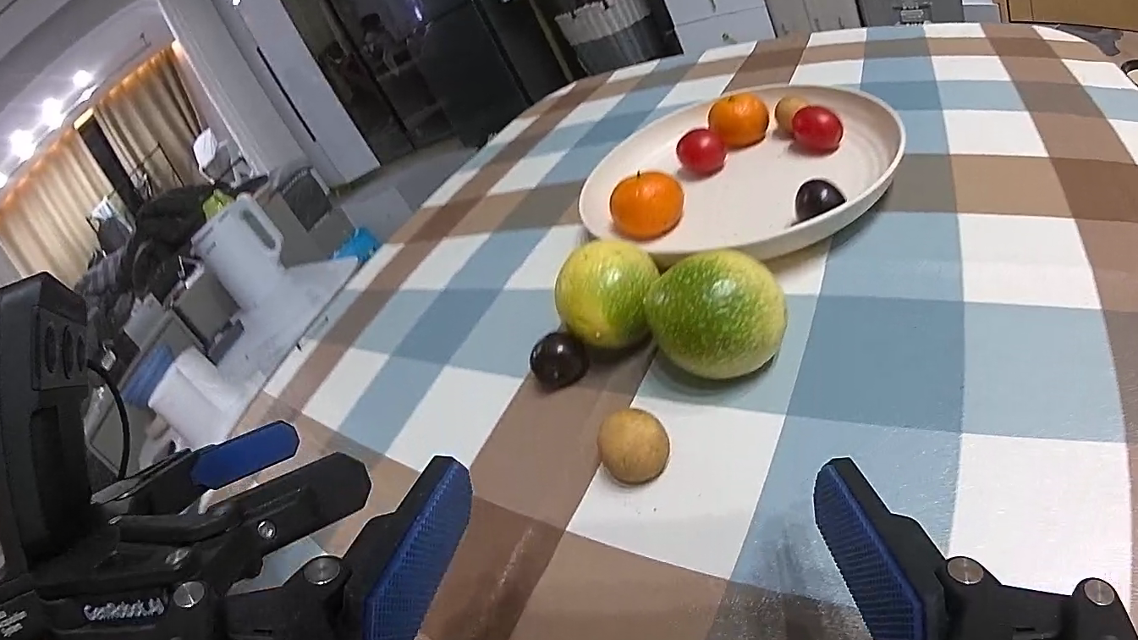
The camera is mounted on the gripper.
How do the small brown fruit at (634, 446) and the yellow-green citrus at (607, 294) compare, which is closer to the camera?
The small brown fruit.
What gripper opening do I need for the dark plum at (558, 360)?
28 mm.
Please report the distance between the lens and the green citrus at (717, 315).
179 mm.
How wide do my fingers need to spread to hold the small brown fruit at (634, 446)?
27 mm.
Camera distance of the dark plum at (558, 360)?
229 mm.
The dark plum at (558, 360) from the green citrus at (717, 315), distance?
82 mm.
